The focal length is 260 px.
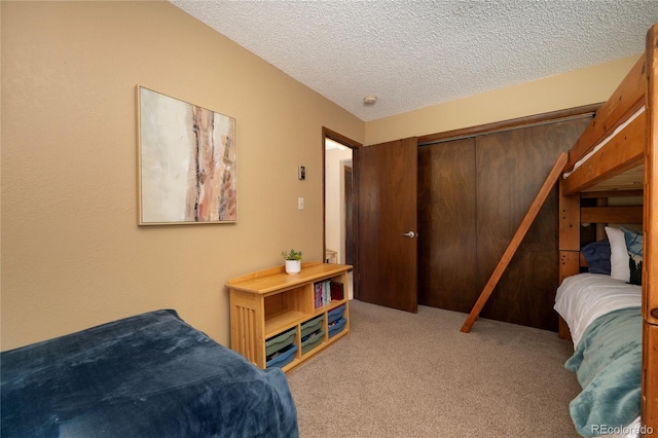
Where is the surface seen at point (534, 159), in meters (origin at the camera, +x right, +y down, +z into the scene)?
(1.99, -0.57, 2.53)

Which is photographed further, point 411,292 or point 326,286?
point 411,292

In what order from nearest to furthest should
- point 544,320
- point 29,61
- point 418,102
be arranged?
point 29,61, point 544,320, point 418,102

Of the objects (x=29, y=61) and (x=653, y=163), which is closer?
(x=653, y=163)

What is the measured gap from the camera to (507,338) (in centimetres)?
229

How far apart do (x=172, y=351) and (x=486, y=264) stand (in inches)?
115

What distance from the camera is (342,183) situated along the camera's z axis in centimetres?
491

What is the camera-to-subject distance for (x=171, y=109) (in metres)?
1.55

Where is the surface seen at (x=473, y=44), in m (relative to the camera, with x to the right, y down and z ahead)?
(1.09, -1.31, 1.96)

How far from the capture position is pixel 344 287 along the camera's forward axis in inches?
94.7

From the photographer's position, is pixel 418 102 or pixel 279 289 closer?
pixel 279 289

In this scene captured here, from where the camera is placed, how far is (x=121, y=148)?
53.7 inches

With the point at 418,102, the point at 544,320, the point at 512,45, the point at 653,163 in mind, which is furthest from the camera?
the point at 418,102

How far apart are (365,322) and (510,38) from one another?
105 inches

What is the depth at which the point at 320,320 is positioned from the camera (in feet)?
7.07

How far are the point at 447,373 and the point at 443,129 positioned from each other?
245 cm

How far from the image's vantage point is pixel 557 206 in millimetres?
2465

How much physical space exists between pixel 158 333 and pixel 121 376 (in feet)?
1.01

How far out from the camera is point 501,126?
104 inches

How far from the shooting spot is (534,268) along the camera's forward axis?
8.39 ft

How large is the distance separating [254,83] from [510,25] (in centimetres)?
185

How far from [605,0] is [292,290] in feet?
9.19

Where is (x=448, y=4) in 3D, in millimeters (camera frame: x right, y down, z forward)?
(729, -1305, 1588)
